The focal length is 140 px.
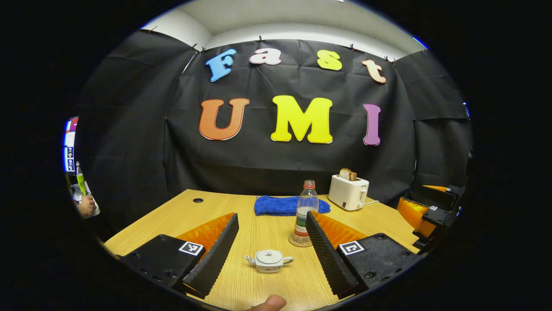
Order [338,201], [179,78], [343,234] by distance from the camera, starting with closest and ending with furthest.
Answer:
[343,234] → [338,201] → [179,78]

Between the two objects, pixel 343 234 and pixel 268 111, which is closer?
pixel 343 234

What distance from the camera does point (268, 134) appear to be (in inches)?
28.39

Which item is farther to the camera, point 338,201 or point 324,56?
point 324,56

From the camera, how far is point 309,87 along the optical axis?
0.706m

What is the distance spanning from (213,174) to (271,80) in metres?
0.722

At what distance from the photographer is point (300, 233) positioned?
1.075 ft

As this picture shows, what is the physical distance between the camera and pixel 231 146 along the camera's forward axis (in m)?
0.720

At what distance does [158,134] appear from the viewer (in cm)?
61.3

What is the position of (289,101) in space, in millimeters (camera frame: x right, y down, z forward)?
(78, -347, 707)

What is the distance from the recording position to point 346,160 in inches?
28.06

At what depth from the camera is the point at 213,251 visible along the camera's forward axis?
0.069 metres

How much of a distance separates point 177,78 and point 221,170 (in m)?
0.829

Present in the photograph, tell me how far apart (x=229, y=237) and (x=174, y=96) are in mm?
1011

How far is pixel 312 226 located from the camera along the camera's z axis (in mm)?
117

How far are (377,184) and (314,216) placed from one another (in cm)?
85.0

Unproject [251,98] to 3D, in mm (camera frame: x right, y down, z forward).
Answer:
(-139, -389, 733)

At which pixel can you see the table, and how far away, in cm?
(181, 216), 39.4 cm
